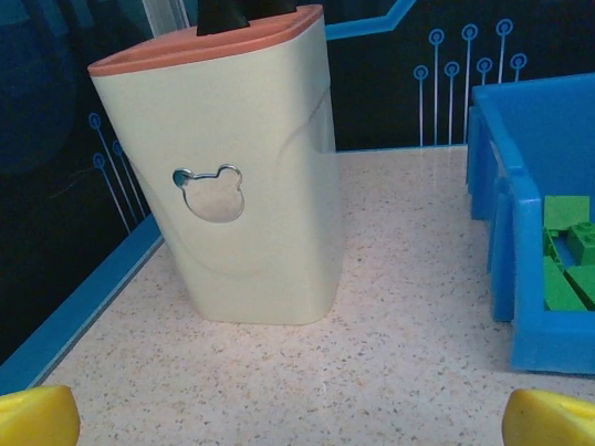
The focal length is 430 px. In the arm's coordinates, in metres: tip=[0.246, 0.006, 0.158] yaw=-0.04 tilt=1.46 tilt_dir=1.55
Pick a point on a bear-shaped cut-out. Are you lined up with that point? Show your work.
Bear-shaped cut-out: at (207, 195)
Spot straight below the gripper: below the picture
Offset right in the picture: about -0.060 m
Offset up in the picture: about 0.191 m
Picture right, in the arm's axes = (cos(yaw), sin(yaw)) = (cos(-0.04), sin(-0.04)) = (0.999, -0.040)
Picture up, in the arm's axes = (-sin(yaw), cos(yaw)) = (0.040, 0.999)
Move = offset right * picture right + offset up * picture up = -0.060 * (0.999, -0.040) + 0.191 * (0.040, 0.999) = (-0.052, 0.193) m
New position = tip + move = (0.246, 0.006) + (-0.052, 0.193) = (0.194, 0.199) m
Length of the move = sqrt((-0.052)^2 + 0.193^2) = 0.200 m
Lined up (within 0.02 m)? 0.200 >= 0.02, so no
